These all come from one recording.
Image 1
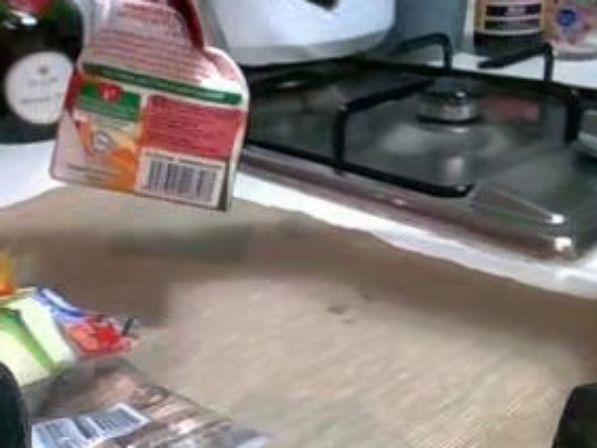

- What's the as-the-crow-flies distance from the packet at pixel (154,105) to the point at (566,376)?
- Approximately 17.8 centimetres.
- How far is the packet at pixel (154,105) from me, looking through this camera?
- Its depth is about 29.0 centimetres.
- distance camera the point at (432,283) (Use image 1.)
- That's 38.9 centimetres.
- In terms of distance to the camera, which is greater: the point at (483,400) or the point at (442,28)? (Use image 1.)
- That would be the point at (442,28).
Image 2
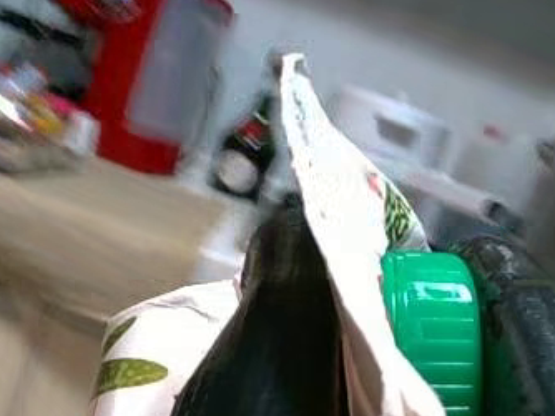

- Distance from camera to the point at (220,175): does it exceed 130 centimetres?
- no
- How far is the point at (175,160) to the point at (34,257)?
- It comes to 42.2 centimetres.
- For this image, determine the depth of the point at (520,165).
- Roughly 94.9 centimetres from the viewpoint.
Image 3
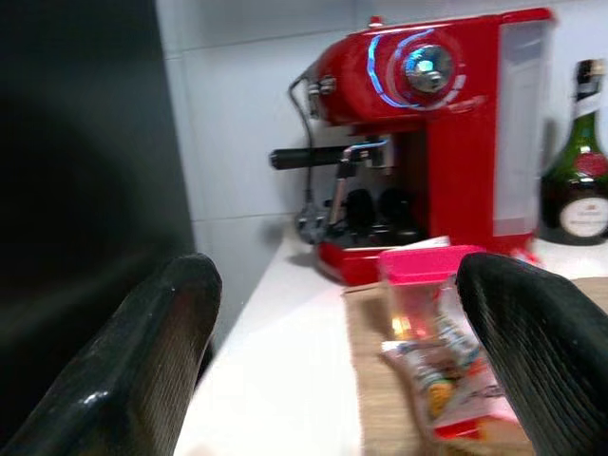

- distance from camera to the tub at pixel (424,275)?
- I'd say 28.3 centimetres.
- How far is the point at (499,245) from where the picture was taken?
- I'd estimate 41.5 centimetres.
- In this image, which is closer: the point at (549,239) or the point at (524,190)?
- the point at (524,190)
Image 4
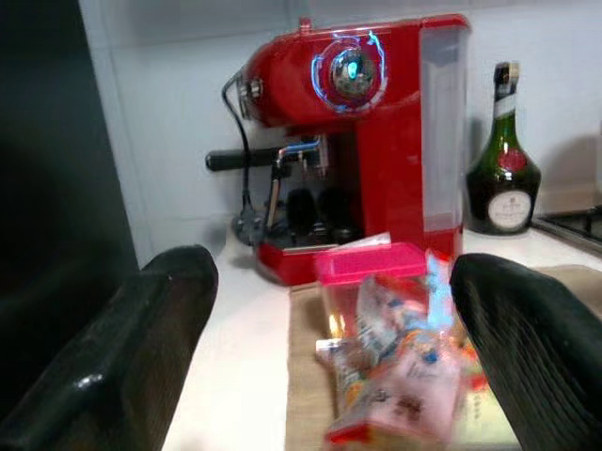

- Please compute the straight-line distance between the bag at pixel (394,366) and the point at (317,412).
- approx 10.1 centimetres
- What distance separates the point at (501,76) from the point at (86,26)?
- That's roughly 61.3 centimetres.
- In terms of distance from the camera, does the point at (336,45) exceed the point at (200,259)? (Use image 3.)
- yes
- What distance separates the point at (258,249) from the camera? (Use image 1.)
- 42.8 centimetres from the camera.
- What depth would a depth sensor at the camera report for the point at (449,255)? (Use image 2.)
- It's about 8.0 centimetres away.
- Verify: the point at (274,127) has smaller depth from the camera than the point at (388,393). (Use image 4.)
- no
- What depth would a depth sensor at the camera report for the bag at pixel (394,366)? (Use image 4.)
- About 15.7 centimetres.
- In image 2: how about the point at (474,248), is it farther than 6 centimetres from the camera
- yes
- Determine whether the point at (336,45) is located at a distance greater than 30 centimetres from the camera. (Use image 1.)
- yes
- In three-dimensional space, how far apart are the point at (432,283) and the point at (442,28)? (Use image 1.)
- Approximately 48.4 centimetres.
